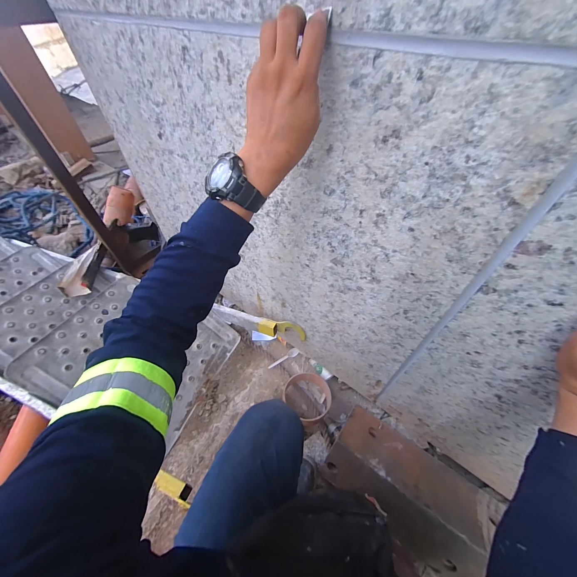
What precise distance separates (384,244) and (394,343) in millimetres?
248

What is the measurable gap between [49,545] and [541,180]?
1.510 ft

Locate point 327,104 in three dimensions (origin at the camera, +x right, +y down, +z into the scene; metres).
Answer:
(0.051, -0.236, 0.325)

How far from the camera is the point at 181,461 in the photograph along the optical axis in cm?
77.4

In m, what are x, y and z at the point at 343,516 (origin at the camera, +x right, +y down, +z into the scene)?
(0.079, 0.326, 0.362)

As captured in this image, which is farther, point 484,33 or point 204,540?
point 204,540

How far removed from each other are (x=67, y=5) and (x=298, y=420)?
97.0 centimetres

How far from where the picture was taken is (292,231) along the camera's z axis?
1.732 ft

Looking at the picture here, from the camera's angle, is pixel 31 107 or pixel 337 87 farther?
pixel 31 107

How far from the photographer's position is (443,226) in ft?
1.082

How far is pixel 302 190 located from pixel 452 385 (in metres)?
0.486

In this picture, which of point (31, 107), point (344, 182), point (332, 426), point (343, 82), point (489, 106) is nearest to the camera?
point (489, 106)

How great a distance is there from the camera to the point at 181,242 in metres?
0.289

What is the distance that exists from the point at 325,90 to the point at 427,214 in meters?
0.203

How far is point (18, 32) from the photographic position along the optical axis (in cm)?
136.8

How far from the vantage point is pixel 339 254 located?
1.583 feet

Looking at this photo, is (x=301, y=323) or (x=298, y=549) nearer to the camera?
(x=298, y=549)

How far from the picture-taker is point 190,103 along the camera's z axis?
0.482m

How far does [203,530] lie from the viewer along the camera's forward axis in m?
0.385

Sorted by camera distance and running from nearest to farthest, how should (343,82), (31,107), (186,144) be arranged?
(343,82) < (186,144) < (31,107)

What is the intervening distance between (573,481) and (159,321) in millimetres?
492

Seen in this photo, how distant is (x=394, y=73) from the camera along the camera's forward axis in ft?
0.865

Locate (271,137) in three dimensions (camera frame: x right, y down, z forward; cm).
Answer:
(-1.9, -16.6, 27.8)
